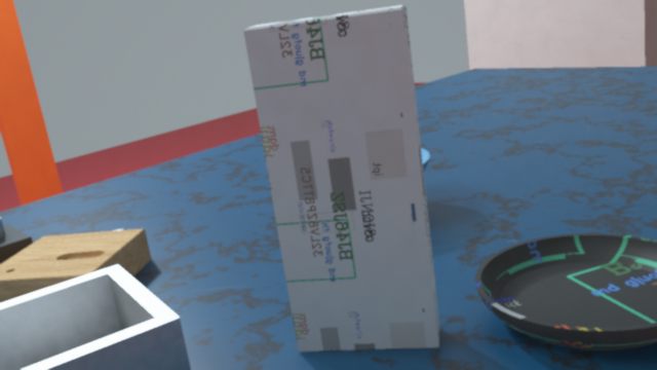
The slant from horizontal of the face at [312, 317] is 90°.
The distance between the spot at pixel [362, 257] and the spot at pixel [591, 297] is 10 cm.
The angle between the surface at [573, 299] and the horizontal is 0°.
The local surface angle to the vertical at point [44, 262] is 90°.
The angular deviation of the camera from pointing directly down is 74°.
